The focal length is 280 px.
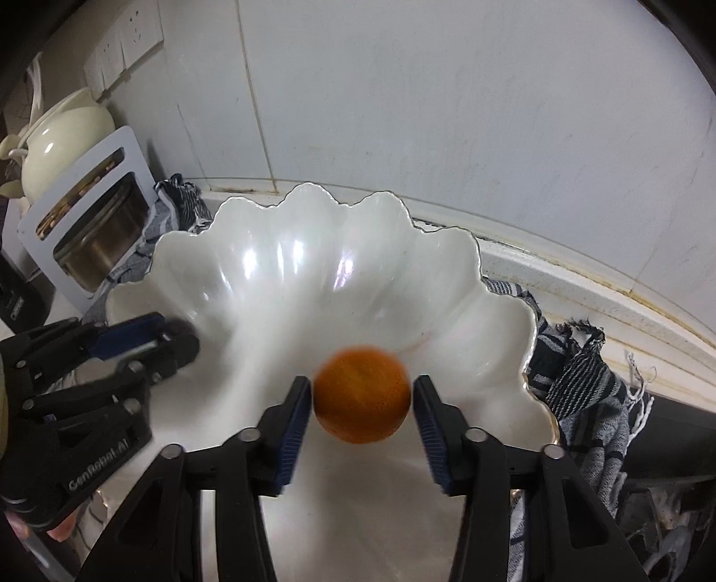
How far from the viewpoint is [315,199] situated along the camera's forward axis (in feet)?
0.628

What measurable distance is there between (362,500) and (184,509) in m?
0.111

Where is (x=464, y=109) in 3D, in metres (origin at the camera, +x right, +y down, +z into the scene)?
(0.061, -0.118, 0.125)

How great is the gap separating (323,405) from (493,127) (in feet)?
0.572

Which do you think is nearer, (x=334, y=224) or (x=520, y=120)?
(x=520, y=120)

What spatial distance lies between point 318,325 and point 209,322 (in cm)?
8.7

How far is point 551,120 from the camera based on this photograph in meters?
0.103

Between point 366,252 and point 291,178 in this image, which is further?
point 291,178

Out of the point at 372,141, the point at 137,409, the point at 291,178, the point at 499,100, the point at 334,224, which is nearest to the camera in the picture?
the point at 137,409

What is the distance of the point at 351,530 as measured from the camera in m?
0.111

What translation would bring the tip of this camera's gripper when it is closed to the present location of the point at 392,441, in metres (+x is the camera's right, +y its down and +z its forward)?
(0.016, 0.040, 0.014)

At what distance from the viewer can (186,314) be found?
184 millimetres

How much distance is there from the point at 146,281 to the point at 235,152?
0.145 meters

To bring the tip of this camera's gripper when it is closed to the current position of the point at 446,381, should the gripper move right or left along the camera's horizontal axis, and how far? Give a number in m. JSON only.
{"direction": "right", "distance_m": 0.049}

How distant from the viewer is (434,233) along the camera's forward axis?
16.8 cm

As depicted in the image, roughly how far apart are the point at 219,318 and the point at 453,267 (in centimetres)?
17.0

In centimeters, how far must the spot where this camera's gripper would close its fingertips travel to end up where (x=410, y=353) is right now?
5.5

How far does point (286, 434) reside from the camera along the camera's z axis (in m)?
0.070

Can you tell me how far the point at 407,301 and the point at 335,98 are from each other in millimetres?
151

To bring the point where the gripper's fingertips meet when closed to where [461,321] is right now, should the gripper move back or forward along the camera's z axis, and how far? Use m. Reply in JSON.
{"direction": "forward", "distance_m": 0.028}

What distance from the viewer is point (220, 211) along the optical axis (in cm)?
18.6

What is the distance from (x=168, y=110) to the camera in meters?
0.182

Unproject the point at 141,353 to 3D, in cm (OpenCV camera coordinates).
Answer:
(-11.2, 2.3, 10.6)

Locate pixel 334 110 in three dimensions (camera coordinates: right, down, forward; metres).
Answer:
(-0.019, -0.137, 0.156)

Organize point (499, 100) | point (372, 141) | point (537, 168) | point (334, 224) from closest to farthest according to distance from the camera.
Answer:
point (499, 100)
point (537, 168)
point (372, 141)
point (334, 224)

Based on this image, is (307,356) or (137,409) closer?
(137,409)

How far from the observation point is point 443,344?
0.537 feet
